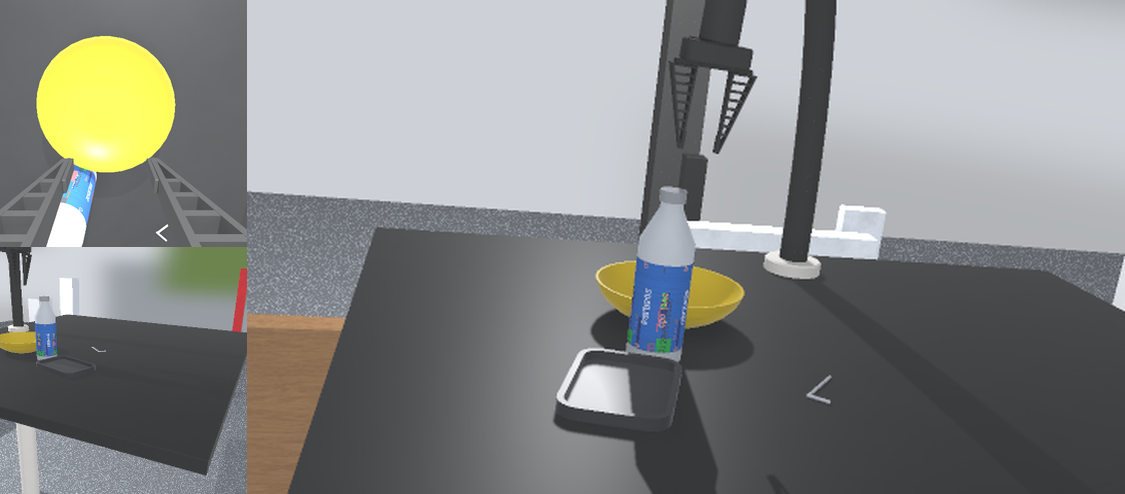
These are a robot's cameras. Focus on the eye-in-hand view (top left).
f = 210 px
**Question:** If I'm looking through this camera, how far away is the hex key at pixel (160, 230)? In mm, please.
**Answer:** The camera is 396 mm from the hex key at pixel (160, 230).

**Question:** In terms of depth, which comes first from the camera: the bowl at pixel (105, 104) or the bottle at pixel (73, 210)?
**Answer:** The bottle is in front.

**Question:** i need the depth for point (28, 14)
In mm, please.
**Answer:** Approximately 291 mm.

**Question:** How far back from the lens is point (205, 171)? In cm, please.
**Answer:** 36.5 cm or so.

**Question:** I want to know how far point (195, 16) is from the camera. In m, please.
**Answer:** Depth: 0.297 m.

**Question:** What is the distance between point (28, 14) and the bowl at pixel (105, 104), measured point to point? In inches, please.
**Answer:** I'd say 6.8 in.

